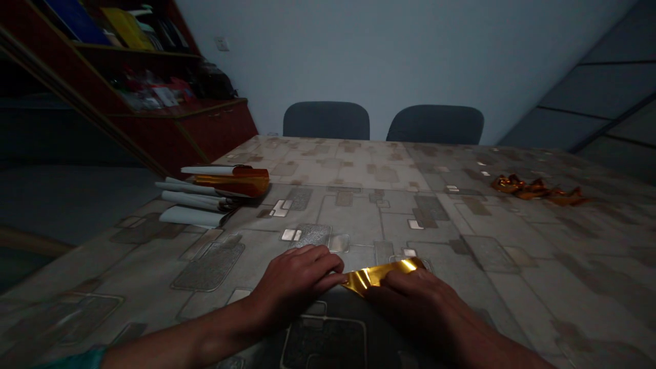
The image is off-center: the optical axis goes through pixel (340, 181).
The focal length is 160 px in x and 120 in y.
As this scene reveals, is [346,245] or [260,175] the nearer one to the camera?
[346,245]

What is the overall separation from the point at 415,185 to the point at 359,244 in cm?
26.0

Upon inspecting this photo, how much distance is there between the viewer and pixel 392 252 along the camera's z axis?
0.271 m

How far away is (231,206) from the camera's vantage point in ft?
1.045

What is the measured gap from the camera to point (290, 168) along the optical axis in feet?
1.622

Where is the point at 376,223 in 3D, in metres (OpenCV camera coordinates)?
(0.071, 0.109, 0.318)

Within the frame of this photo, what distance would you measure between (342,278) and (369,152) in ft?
1.687

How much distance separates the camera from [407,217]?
33.5 cm

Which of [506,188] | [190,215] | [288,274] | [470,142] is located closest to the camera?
[288,274]

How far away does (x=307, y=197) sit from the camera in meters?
0.381

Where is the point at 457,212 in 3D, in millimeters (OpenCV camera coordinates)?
(256, 87, 353)

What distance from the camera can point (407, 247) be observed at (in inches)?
10.97

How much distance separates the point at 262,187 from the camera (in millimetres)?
374

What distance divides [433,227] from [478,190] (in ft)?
0.748

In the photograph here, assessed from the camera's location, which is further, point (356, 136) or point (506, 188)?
point (356, 136)

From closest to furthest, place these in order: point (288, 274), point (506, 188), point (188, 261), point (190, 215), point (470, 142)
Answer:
1. point (288, 274)
2. point (188, 261)
3. point (190, 215)
4. point (506, 188)
5. point (470, 142)

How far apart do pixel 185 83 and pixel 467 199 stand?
1986 mm

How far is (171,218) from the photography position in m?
0.314

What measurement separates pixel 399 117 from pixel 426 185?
1.548 ft

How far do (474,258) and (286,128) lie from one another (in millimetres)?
838

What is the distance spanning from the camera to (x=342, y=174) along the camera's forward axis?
0.468m

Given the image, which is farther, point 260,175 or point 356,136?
point 356,136

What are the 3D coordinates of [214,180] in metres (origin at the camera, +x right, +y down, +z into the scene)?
(-0.294, -0.006, 0.376)
